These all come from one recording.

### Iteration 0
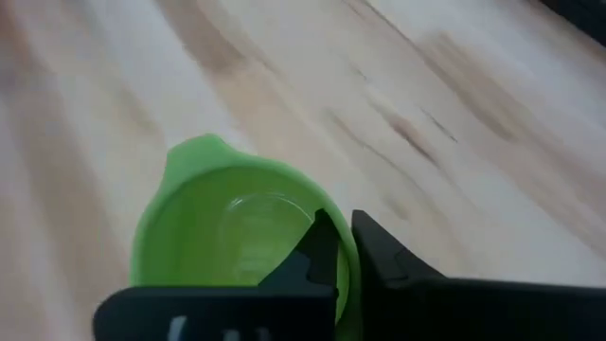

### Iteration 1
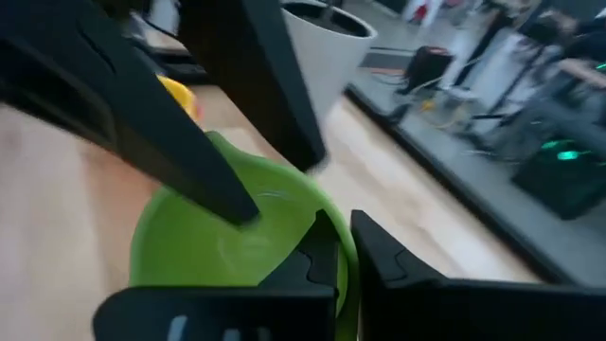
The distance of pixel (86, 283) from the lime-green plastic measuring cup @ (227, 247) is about 157 millimeters.
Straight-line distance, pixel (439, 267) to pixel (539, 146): 2651 millimeters.

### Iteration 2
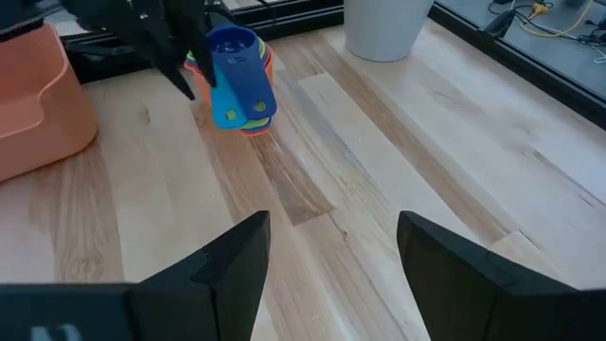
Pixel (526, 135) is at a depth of 332 millimeters.
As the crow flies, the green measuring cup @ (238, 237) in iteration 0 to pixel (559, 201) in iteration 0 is 170 millimeters.
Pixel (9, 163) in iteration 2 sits 263 millimeters from the camera.
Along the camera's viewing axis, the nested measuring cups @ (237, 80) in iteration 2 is 254 millimeters out.
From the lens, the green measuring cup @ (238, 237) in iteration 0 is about 121 millimeters away.
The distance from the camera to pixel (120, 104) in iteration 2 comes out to 350 millimeters.
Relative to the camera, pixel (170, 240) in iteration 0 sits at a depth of 106 millimeters.
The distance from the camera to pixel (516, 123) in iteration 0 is 185 millimeters.
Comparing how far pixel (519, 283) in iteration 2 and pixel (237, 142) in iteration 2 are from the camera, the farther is pixel (237, 142) in iteration 2.
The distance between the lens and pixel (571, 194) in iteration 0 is 166 millimeters.
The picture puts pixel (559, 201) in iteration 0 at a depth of 166 millimeters.
